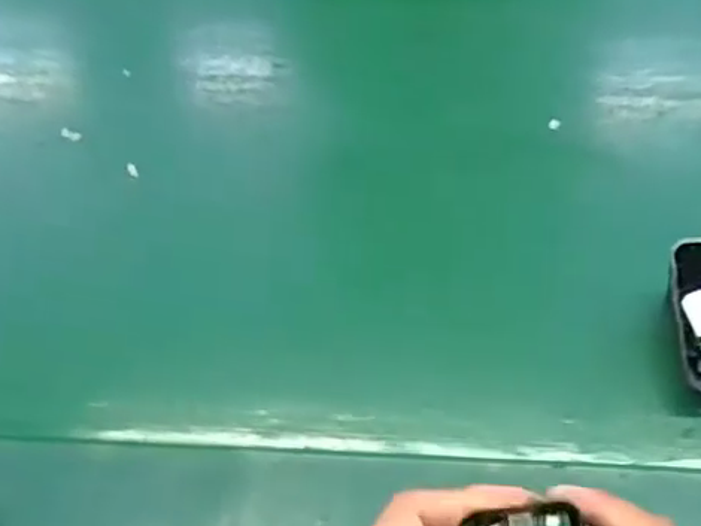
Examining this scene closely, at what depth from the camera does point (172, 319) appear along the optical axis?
684mm

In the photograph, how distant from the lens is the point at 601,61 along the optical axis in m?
0.730

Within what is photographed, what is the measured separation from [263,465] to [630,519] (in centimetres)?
16.4

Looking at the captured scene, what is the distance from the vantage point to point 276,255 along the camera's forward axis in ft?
2.361

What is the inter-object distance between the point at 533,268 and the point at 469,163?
0.360 ft

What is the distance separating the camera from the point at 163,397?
0.673 metres

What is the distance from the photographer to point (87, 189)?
650 millimetres

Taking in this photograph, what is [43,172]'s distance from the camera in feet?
2.069

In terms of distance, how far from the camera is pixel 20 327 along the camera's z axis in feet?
2.000

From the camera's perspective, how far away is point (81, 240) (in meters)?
0.647

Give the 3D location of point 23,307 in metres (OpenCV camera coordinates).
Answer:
(-0.213, 0.032, 0.613)

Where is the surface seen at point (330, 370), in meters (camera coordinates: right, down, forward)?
(-0.015, 0.091, 0.737)

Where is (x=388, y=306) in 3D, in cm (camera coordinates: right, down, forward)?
(3.4, 3.9, 75.6)

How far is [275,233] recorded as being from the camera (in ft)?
2.359

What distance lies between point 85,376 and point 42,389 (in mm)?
33
